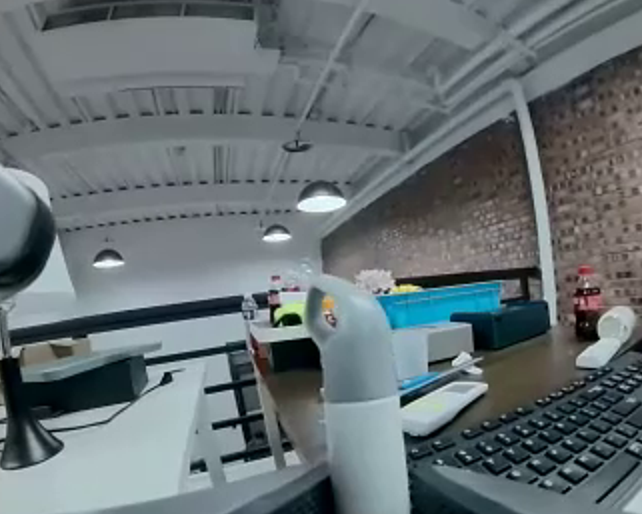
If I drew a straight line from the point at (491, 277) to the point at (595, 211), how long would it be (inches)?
About 35.9 inches
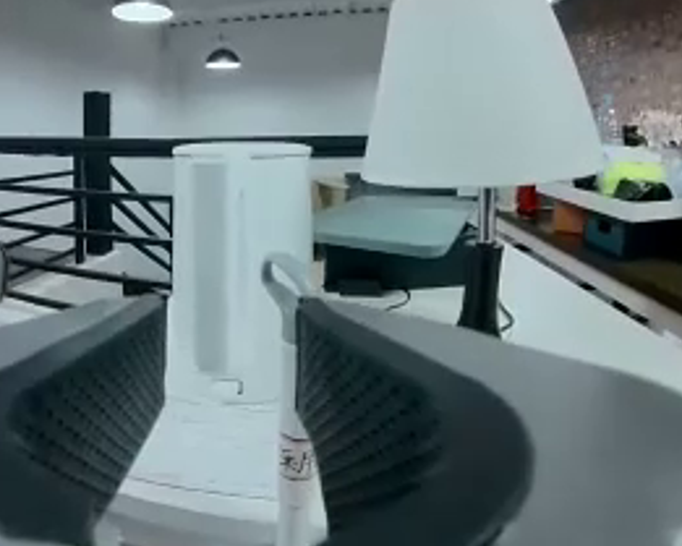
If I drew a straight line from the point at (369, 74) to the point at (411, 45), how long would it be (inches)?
About 192.7 inches
